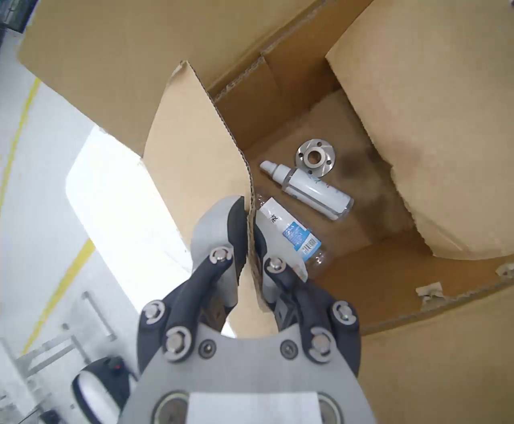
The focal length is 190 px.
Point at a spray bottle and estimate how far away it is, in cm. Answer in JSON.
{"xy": [309, 191], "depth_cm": 26.6}
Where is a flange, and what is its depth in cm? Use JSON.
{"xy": [315, 157], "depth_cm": 26.9}
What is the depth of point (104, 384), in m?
1.306
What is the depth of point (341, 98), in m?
0.258
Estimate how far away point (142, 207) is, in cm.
42.4
